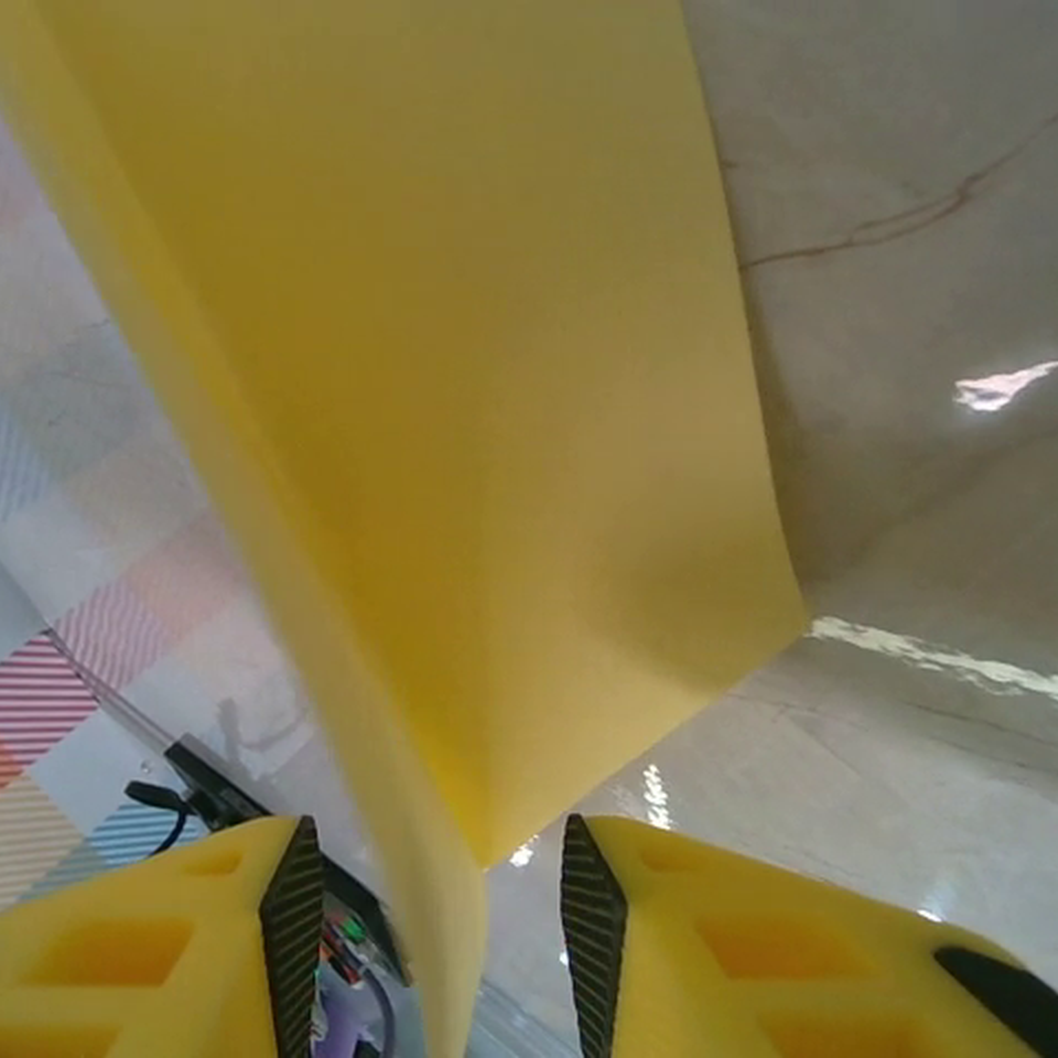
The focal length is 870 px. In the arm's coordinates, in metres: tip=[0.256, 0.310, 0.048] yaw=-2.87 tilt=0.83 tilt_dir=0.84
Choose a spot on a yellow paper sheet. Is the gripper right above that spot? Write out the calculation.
Yellow paper sheet: pixel (404, 243)
Where the gripper would land: (611, 666)
Offset right in the image ≈ -0.033 m
Offset up in the image ≈ 0.046 m
Image right, in the arm's axes = (cos(yaw), sin(yaw)) = (cos(-2.87), sin(-2.87)) = (-0.963, -0.268)
Image up, in the arm's axes = (-sin(yaw), cos(yaw)) = (0.268, -0.963)
Move = offset right * image right + offset up * image up = -0.033 * (-0.963, -0.268) + 0.046 * (0.268, -0.963) = (0.044, -0.035) m
Goal = tip + move = (0.256, 0.310) + (0.044, -0.035) = (0.300, 0.275) m
Length of the move = sqrt(0.044^2 + (-0.035)^2) = 0.056 m
Lined up (within 0.02 m)? 0.056 >= 0.02, so no
